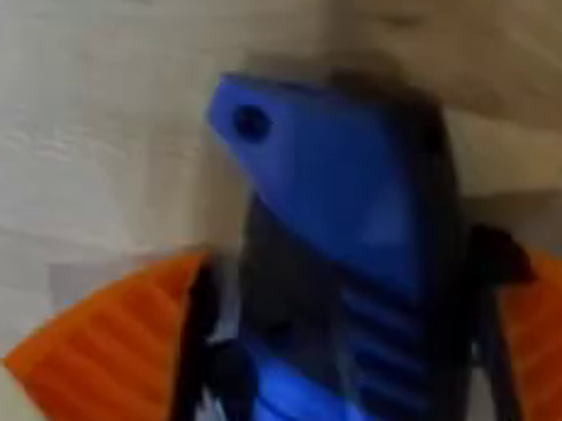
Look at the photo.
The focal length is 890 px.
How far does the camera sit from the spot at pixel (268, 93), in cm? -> 18.9
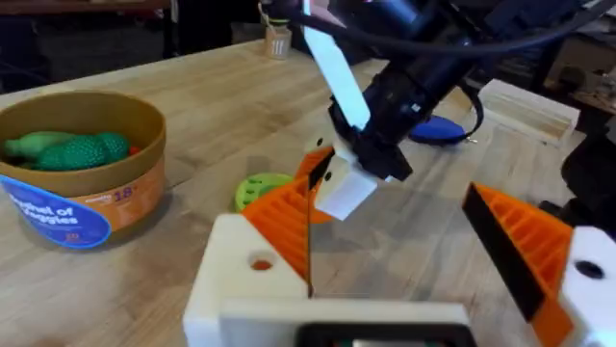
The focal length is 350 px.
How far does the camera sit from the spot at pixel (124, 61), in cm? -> 245.6
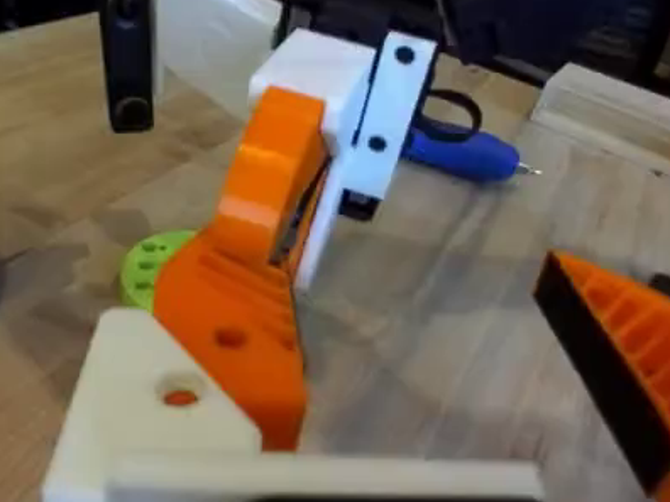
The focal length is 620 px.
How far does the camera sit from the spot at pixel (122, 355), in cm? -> 10.6
